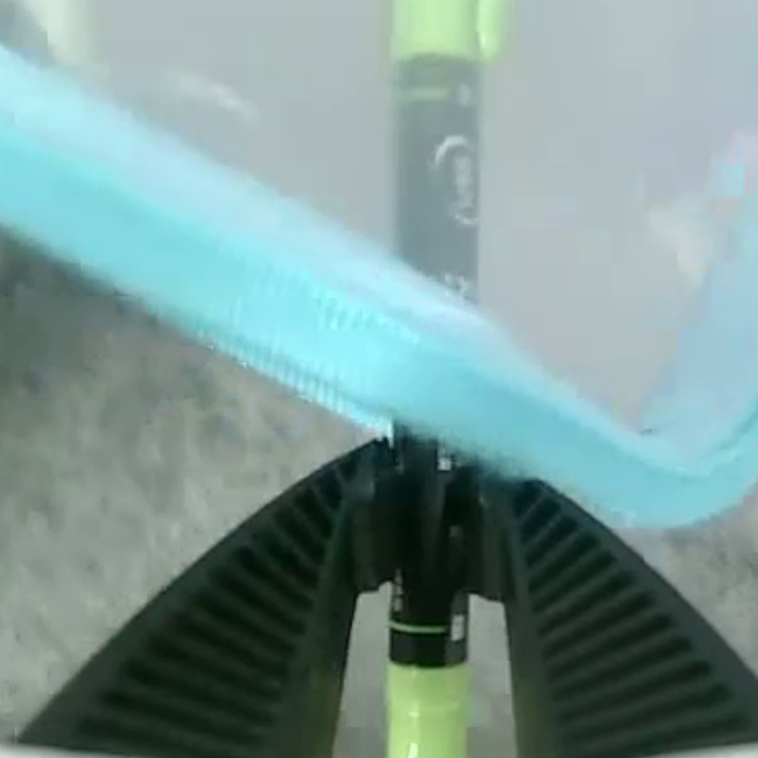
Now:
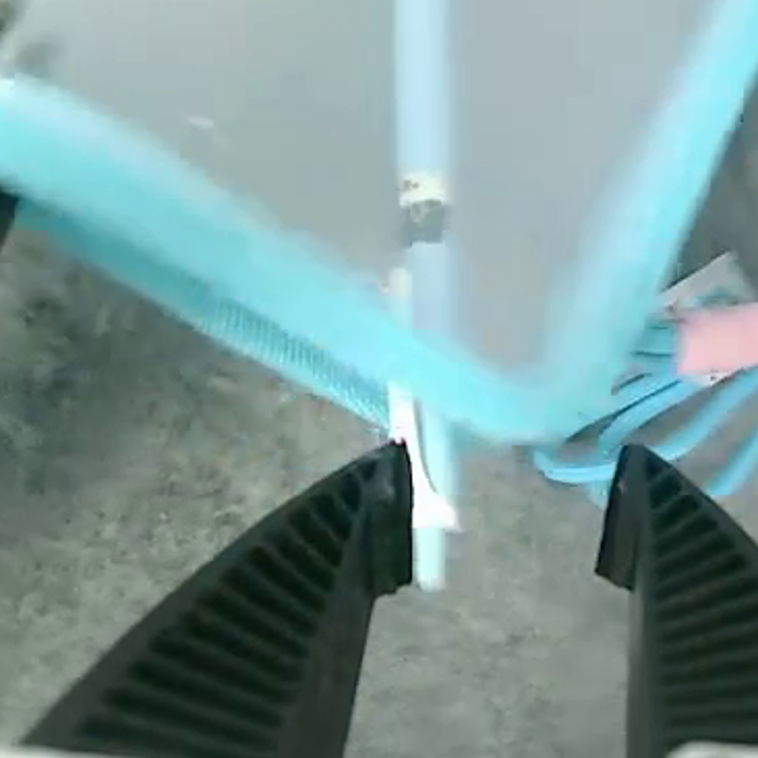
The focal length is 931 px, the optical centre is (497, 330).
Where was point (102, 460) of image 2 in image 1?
[73, 361]
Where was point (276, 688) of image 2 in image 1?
on the gripper
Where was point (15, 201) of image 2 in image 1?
moved
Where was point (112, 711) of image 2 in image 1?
on the gripper
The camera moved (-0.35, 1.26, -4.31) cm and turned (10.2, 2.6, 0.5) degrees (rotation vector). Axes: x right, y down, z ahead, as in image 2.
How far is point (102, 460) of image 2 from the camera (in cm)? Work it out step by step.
In image 1: (73, 361)
Lens distortion: small
With the camera's turn undone = (73, 361) rotated by (-10.2, -2.6, -0.5) degrees = (11, 536)
Parallax in x = 11 - 102 = -91 px
Pixels from centre = 11 - 497 = -486 px
Depth = (focal length * move right - pixels from centre * move ahead) / parallax = (931 * (-0.35) - (-486) * (-4.31)) / (-91) = (-325.85 - 2094.66) / (-91) = -2420.51 / (-91) = 26.6 cm
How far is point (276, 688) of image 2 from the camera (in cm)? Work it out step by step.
In image 1: it moves with the camera, so can't triangulate
Depth by eye ≈ 8.9 cm
